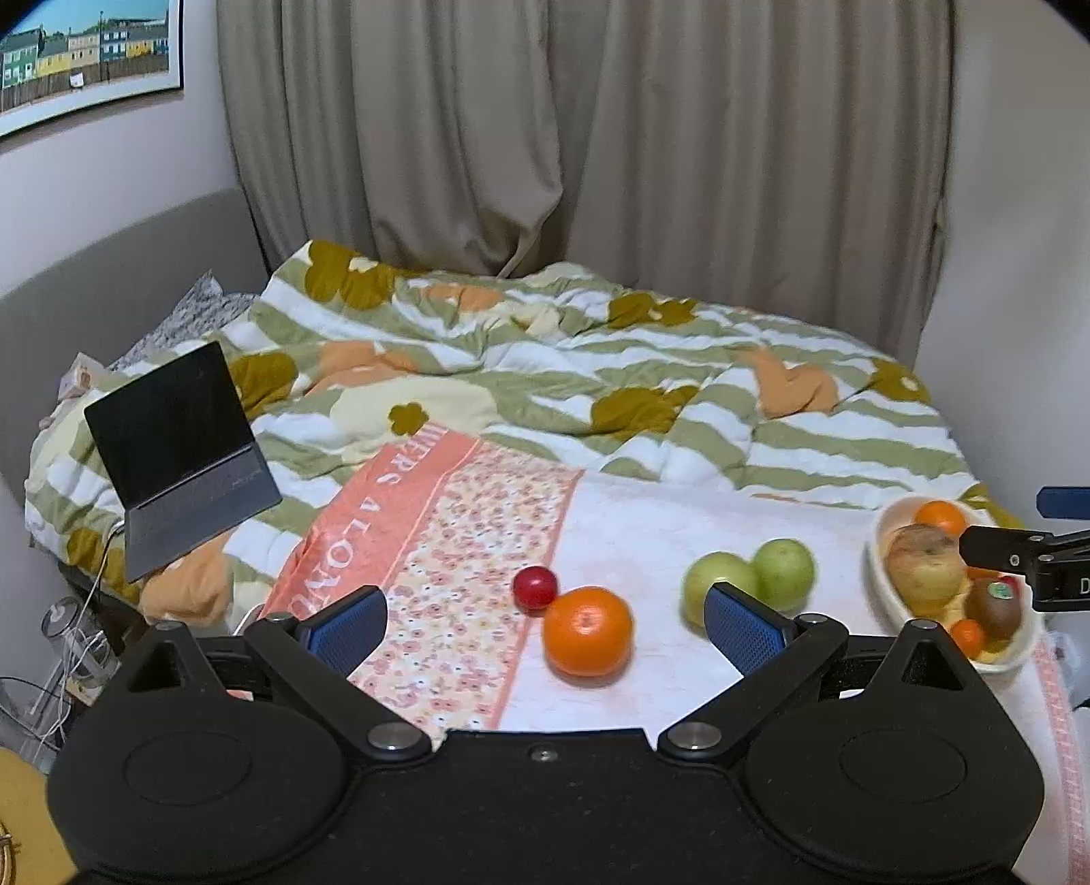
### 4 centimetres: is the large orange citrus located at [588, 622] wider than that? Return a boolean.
true

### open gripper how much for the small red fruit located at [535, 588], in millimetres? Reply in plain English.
For the small red fruit located at [535, 588], the width is 31 millimetres.

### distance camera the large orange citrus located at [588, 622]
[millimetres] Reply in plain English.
The range from the camera to the large orange citrus located at [588, 622] is 297 millimetres.

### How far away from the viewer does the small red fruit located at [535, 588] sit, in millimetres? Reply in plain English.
The depth of the small red fruit located at [535, 588] is 340 millimetres.

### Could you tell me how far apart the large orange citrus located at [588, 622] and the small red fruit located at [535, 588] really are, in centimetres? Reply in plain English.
The distance of the large orange citrus located at [588, 622] from the small red fruit located at [535, 588] is about 5.5 centimetres.

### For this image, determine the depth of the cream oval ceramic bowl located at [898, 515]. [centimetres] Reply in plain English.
Along the camera's viewing axis, the cream oval ceramic bowl located at [898, 515] is 38.8 centimetres out.

